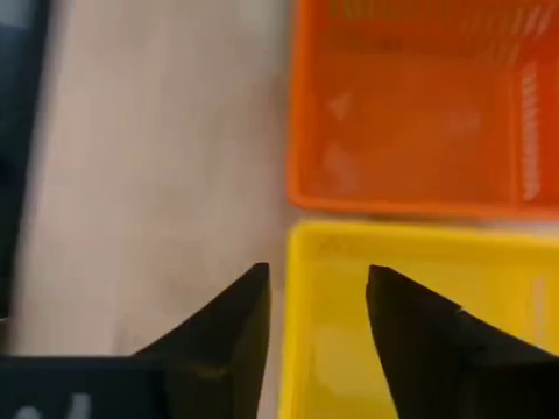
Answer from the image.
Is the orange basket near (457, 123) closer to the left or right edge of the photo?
Right.

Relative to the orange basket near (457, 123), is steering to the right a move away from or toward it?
Toward.

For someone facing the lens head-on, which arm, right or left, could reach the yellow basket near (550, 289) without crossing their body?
Left.

